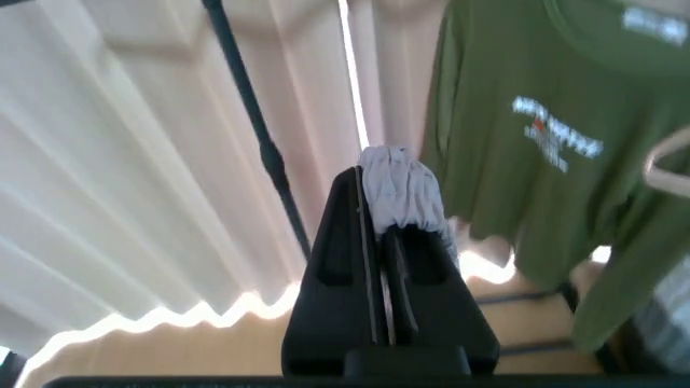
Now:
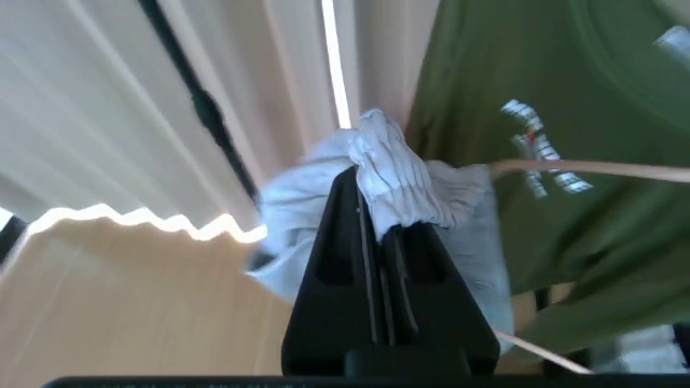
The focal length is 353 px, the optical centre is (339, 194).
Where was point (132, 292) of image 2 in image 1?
out of view
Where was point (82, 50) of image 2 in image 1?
[132, 139]
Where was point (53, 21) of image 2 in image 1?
[111, 117]
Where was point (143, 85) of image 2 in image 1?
[185, 162]
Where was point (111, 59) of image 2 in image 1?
[159, 143]
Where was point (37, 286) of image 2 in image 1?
out of view
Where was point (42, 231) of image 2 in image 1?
[42, 365]
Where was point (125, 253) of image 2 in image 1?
[144, 362]
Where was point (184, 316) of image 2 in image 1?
out of view
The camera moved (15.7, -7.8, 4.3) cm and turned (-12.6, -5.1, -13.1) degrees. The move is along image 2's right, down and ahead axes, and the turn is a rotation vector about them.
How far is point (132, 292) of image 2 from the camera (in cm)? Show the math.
Match in image 1: out of view, so can't triangulate
Depth ≈ 126.4 cm
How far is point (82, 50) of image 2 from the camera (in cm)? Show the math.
Match in image 1: (132, 139)
Lens distortion: small
With the camera's turn undone = (132, 139) rotated by (12.6, 5.1, 13.1) degrees = (186, 16)
Disparity in x = 186 − 82 = 104 px
Pixels from centre = 186 − 339 = -153 px
Depth = (focal length × move right − pixels from centre × move ahead) ÷ disparity = (353 × 15.7 − (-153) × 4.3) ÷ 104 = (5542.1 − (-657.9)) ÷ 104 = 6200 ÷ 104 = 59.6 cm
